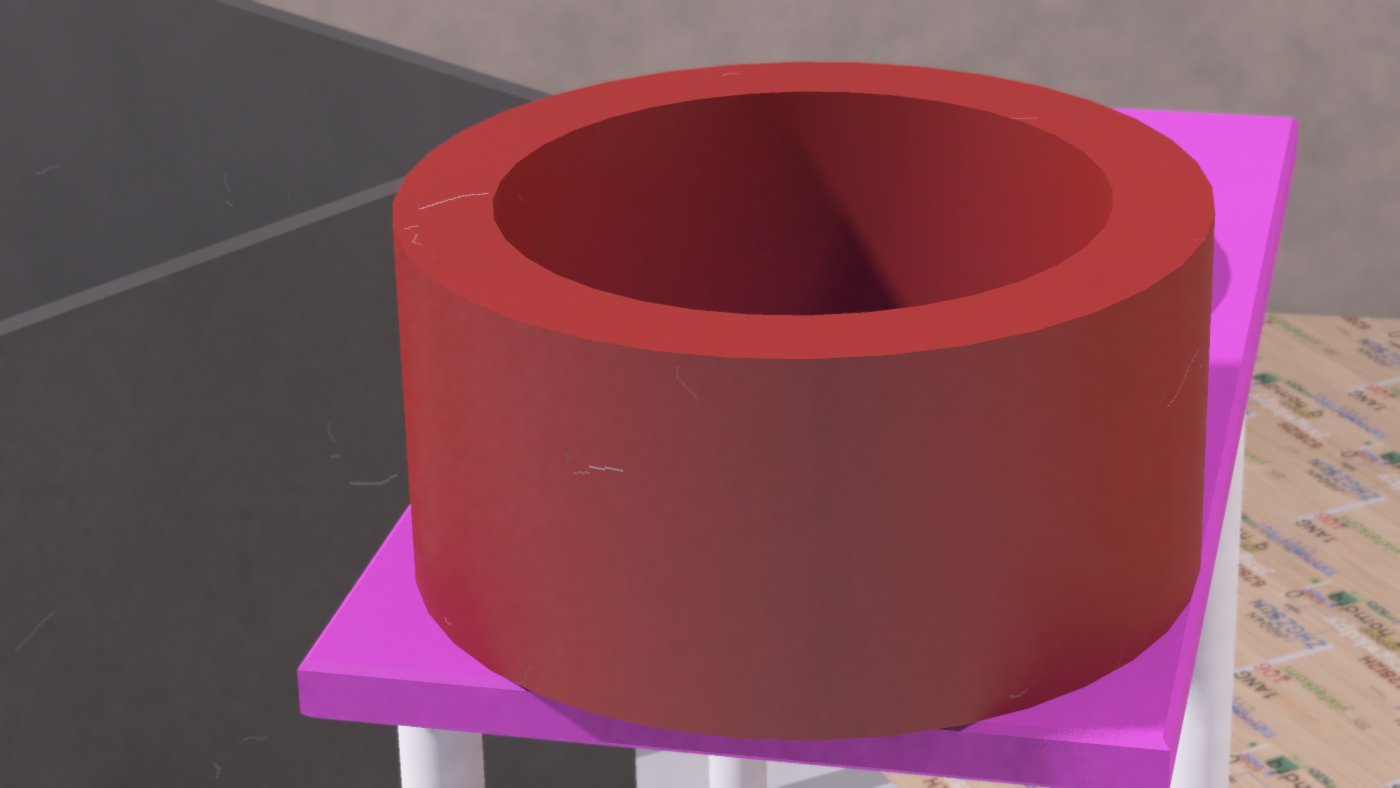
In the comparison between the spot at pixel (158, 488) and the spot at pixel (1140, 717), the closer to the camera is the spot at pixel (1140, 717).
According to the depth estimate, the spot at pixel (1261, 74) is 3129mm from the camera.
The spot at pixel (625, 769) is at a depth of 857mm.
